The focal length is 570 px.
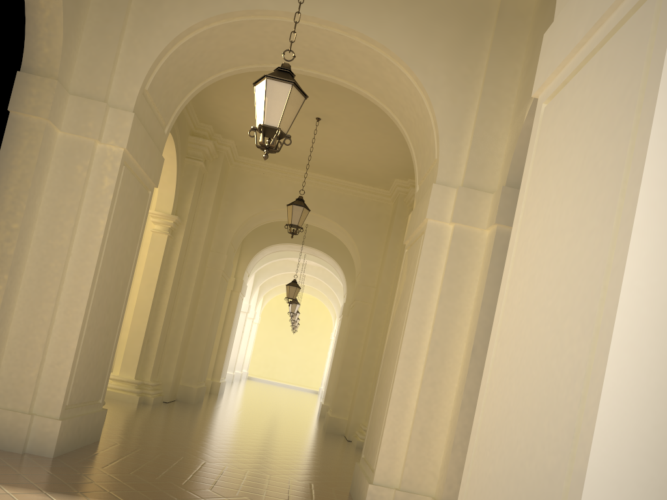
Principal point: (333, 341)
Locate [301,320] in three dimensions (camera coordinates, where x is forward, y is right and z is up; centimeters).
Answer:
(4175, -236, 149)

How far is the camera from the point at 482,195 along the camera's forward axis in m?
6.62

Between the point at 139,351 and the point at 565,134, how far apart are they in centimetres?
1124

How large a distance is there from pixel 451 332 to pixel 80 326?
13.8 ft

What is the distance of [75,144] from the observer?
6396 millimetres

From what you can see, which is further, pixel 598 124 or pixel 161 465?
pixel 161 465

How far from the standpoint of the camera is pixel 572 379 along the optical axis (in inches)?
93.3

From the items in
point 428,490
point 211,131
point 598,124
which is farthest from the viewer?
point 211,131

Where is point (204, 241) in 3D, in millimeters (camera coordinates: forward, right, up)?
(14015, -3177, 2452)

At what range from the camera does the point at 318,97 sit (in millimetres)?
10781

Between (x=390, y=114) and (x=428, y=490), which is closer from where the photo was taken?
(x=428, y=490)

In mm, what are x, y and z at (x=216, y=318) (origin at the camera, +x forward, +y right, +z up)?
(15723, -3223, 632)

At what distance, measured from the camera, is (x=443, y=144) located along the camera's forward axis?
6.76m

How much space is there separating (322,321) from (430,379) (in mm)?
35438

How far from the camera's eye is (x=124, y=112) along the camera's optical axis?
6.51 m

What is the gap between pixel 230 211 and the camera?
15.1 metres

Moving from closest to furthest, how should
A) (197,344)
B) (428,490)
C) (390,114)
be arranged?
1. (428,490)
2. (390,114)
3. (197,344)

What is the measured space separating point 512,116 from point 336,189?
8884mm

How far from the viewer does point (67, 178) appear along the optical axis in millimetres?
6376

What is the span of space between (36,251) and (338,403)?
974 cm

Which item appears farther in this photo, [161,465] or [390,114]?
[390,114]

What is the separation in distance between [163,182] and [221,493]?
8.56 meters

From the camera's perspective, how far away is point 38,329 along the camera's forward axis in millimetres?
6291
